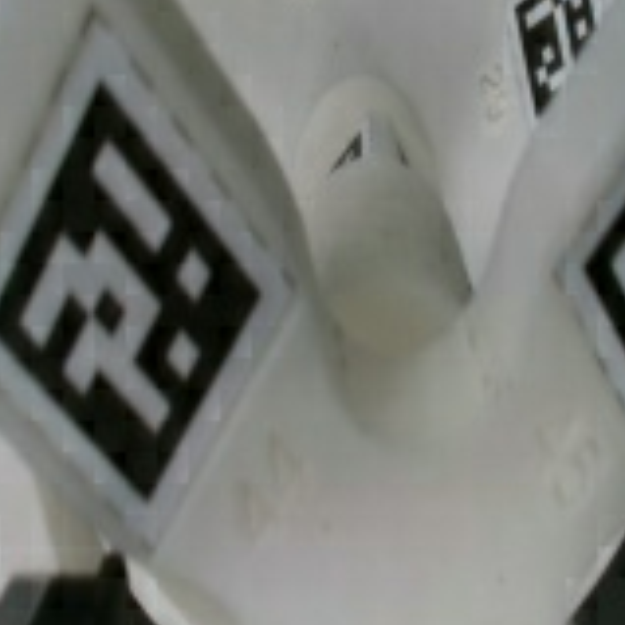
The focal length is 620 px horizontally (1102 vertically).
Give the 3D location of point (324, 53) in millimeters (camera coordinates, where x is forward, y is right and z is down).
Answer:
(178, 3, -42)

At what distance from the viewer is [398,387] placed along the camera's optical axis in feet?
0.263

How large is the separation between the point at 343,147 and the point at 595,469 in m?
0.093

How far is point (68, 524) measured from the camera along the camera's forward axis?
0.198 metres

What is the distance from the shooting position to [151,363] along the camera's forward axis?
0.221ft

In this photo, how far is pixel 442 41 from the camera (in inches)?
6.95

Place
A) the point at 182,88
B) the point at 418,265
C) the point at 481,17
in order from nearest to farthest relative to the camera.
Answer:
1. the point at 182,88
2. the point at 418,265
3. the point at 481,17

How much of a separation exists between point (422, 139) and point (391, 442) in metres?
0.113

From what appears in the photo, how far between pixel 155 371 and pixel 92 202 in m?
0.012

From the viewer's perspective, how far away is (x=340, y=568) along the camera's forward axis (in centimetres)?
8.0

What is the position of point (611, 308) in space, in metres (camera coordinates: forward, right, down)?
(0.071, 0.035, 0.000)

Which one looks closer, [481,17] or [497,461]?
[497,461]

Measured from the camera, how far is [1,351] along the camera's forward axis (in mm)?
66

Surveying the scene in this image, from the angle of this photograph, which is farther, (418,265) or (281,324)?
(418,265)

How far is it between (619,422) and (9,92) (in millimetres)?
71

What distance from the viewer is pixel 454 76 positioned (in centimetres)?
17.9

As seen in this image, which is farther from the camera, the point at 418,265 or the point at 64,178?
the point at 418,265

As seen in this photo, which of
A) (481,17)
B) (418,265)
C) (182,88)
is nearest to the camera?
(182,88)

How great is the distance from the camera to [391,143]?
0.151 m

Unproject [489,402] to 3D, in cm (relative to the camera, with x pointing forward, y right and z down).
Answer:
(7.7, 2.2, 0.6)

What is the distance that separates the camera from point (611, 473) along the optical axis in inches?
3.07
